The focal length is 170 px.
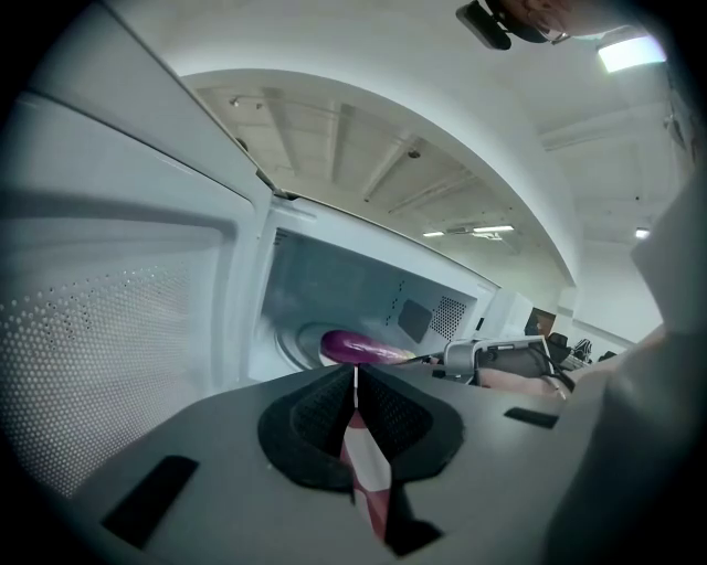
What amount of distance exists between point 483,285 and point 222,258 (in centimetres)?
29.8

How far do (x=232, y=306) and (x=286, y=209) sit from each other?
9.3 centimetres

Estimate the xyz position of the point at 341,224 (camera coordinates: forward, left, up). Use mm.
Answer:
(149, 12, 54)

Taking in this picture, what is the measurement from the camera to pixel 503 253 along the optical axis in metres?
3.699

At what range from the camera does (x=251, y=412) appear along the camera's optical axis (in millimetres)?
50

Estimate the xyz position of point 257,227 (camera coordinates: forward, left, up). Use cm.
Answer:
(11.3, 7.3, 4.1)

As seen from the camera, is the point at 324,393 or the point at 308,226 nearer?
the point at 324,393

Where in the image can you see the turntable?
[289, 342]

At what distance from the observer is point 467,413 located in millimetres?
47

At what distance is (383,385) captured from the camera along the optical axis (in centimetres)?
7.9

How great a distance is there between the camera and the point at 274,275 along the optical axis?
0.328 m

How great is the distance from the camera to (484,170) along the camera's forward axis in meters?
1.133

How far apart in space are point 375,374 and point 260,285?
124mm

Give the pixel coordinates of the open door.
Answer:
(111, 364)

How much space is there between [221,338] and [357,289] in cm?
35.2

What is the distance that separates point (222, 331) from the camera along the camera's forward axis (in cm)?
10.6

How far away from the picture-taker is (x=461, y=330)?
0.750 ft

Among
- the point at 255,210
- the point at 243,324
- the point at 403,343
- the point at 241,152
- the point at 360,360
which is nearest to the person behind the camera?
the point at 241,152

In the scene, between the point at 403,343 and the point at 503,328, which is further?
the point at 403,343
